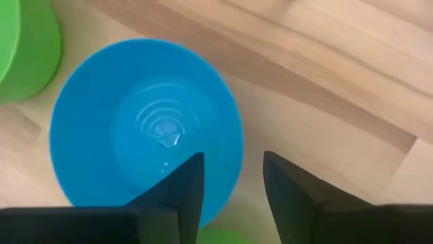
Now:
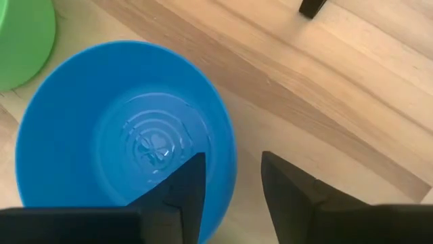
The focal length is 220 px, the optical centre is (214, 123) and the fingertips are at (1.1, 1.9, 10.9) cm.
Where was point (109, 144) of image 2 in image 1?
[126, 136]
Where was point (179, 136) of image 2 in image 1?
[188, 121]
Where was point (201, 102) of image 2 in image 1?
[205, 86]
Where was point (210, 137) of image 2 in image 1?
[216, 119]
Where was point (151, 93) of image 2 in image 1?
[158, 84]
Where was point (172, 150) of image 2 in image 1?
[183, 133]
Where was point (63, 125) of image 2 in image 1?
[84, 123]
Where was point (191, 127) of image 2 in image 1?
[198, 111]
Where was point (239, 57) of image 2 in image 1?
[233, 41]
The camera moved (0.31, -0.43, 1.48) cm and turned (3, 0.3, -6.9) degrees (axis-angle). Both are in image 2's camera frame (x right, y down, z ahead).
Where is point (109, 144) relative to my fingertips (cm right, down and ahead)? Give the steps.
Match in image 1: (126, 136)
Lens distortion: small
Corrected for the turn = (126, 136) rotated by (-3, -0.3, 6.9) degrees = (123, 137)
Shift in x = 123 - 109 = 14 px
Pixels from centre = 123 - 214 = -91 px
Depth = (focal length × move right - pixels from centre × move ahead) / shift = (220 × 0.31 - (-91) × 1.48) / 14 = (68.2 - (-134.68)) / 14 = 202.88 / 14 = 14.5 cm
Right of the camera = (x - centre x) × depth / focal length = (109 - 214) × 14.5 / 220 = -6.9 cm
Down from the camera = (y - centre y) × depth / focal length = (144 - 123) × 14.5 / 220 = 1.4 cm
Offset = (right, down, depth) - fingertips = (-6.9, 1.4, 14.5) - (1.1, 1.9, 10.9) = (-8.0, -0.5, 3.6) cm
Between the fingers? no
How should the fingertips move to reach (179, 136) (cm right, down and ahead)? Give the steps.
Match in image 1: (188, 121)
Lens distortion: small
Corrected for the turn = (188, 121) rotated by (-3, -0.3, 6.9) degrees = (187, 129)
Shift in x = 187 - 179 = 8 px, too small to triangulate
Estimated depth ≈ 14.6 cm
Right of the camera = (x - centre x) × depth / focal length = (179 - 214) × 14.6 / 220 = -2.3 cm
Down from the camera = (y - centre y) × depth / focal length = (136 - 123) × 14.6 / 220 = 0.9 cm
Offset = (right, down, depth) - fingertips = (-2.3, 0.9, 14.6) - (1.1, 1.9, 10.9) = (-3.4, -1.0, 3.7) cm
Between the fingers? no
